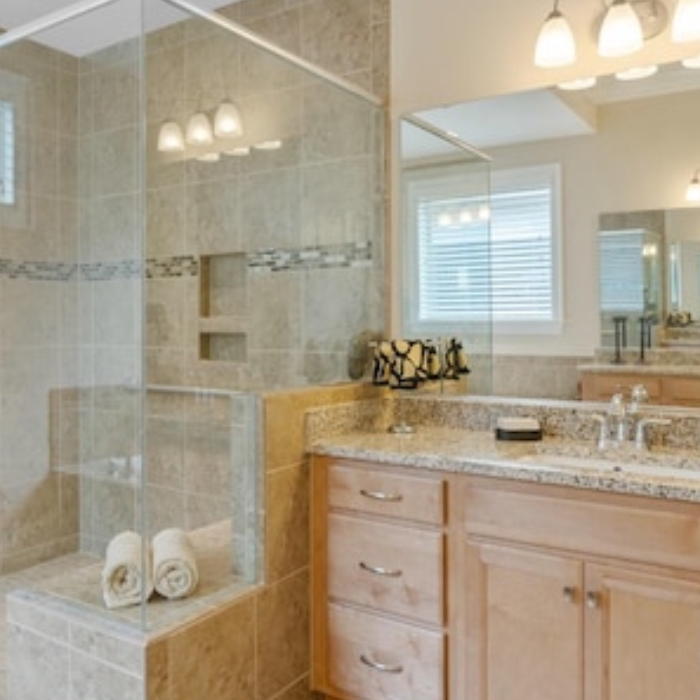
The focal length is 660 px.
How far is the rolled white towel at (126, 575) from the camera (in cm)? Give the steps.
Edge pixels: (127, 530), (127, 608)
Physical span: about 21.7 cm
Apparent span = 608 - 530 = 78 px
Distance from the camera = focal length * physical span / apparent span = 660 * 21.7 / 78 = 183.6 cm
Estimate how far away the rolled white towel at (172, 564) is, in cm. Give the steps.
Edge pixels: (173, 527), (175, 600)
Physical span: about 20.7 cm
Apparent span = sqrt((175 - 173)^2 + (600 - 527)^2) = 73 px
Distance from the camera = focal length * physical span / apparent span = 660 * 20.7 / 73 = 187.2 cm
